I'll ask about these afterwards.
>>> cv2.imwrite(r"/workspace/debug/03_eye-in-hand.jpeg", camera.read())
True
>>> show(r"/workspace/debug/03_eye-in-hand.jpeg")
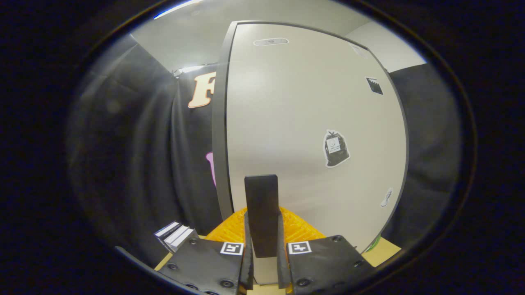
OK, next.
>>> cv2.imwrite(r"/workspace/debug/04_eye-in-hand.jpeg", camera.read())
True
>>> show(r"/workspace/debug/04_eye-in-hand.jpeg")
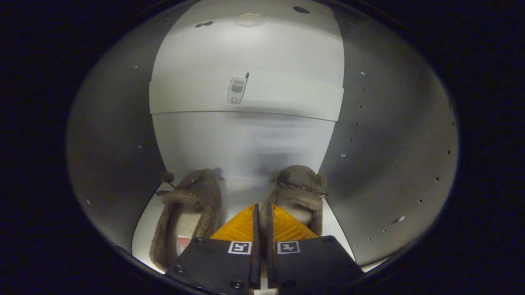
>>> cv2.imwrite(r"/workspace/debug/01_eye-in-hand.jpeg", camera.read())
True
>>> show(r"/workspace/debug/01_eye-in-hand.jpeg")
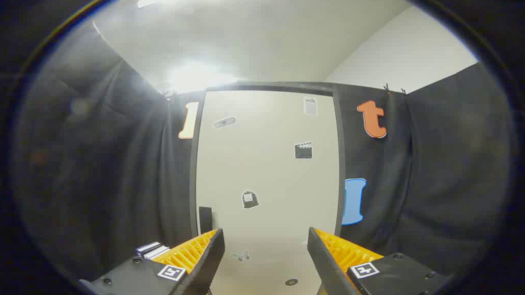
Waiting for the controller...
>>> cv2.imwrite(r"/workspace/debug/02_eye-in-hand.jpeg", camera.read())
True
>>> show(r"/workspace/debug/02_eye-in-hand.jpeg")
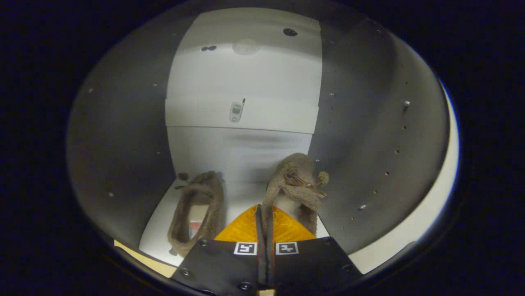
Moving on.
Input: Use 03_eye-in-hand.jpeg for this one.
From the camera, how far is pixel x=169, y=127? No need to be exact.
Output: About 0.72 m.
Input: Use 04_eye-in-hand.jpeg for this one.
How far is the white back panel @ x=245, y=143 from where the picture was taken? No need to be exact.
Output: About 0.23 m.
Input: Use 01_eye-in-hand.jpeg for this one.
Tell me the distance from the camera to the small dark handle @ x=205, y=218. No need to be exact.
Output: About 0.33 m.
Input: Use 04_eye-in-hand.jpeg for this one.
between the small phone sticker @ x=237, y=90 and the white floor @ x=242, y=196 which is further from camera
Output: The white floor.
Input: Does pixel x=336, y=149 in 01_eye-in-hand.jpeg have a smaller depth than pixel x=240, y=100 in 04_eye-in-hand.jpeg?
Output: No.
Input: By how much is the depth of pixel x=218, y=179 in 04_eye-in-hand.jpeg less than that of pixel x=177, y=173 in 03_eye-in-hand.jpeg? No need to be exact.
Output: 0.42 m.
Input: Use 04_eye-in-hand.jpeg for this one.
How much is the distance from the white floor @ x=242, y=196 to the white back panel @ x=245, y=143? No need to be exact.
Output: About 0.11 m.
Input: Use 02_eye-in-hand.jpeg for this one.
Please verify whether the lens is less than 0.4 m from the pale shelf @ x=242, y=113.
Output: Yes.
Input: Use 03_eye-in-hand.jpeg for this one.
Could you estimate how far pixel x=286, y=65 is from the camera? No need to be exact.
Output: About 0.16 m.
